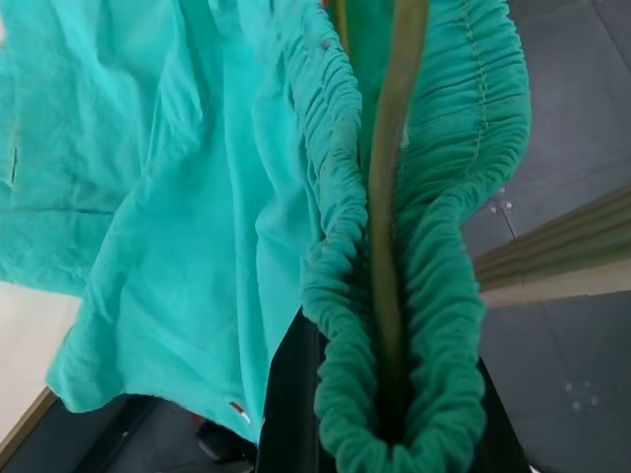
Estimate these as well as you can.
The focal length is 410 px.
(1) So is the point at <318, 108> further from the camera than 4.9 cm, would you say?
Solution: Yes
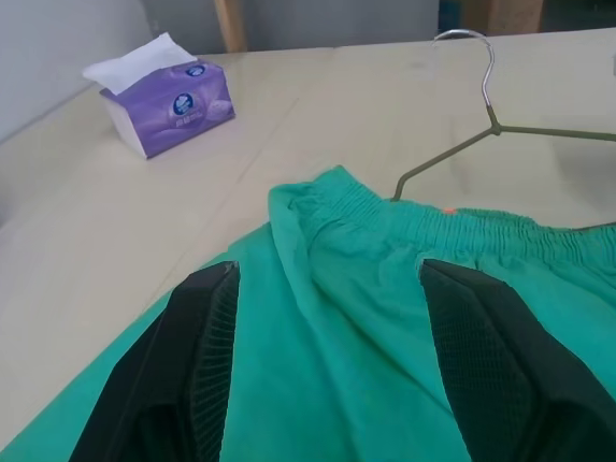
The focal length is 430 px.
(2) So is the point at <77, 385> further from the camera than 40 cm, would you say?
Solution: No
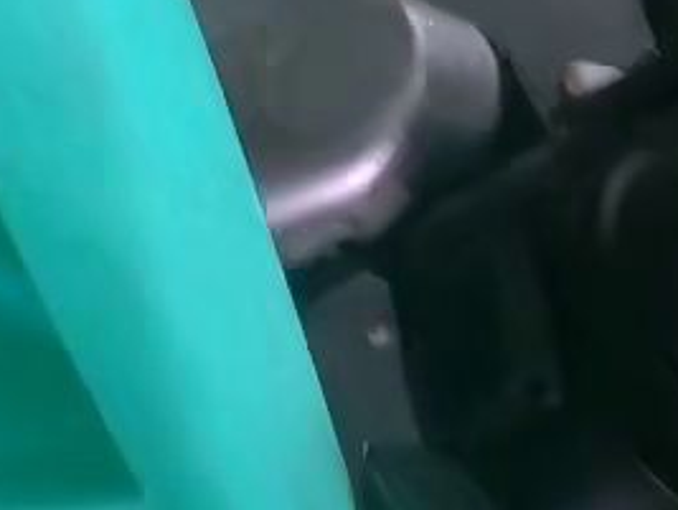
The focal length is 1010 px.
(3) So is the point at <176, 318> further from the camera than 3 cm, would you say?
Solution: Yes
